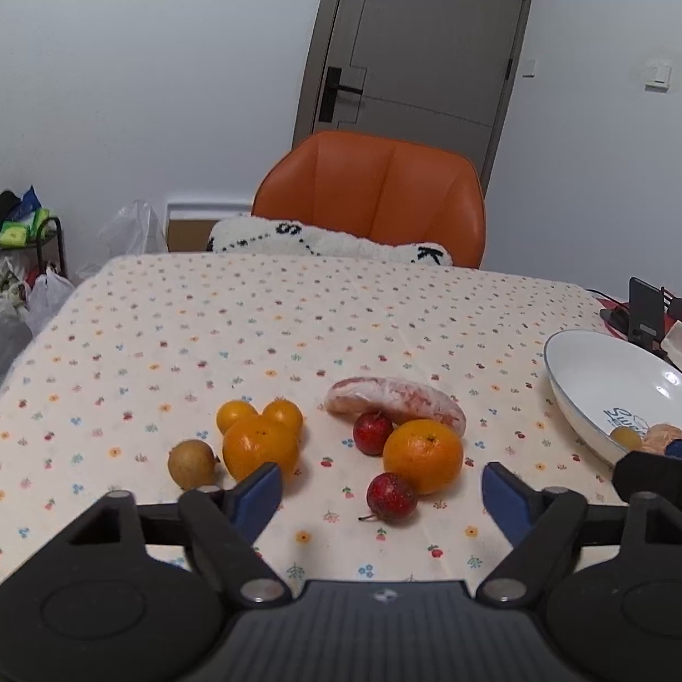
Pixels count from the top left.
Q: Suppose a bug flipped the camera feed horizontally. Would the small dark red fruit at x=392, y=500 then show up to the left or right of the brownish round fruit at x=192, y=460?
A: left
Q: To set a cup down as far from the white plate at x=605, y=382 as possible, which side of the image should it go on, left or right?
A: left
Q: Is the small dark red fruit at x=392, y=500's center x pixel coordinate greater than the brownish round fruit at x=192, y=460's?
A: yes
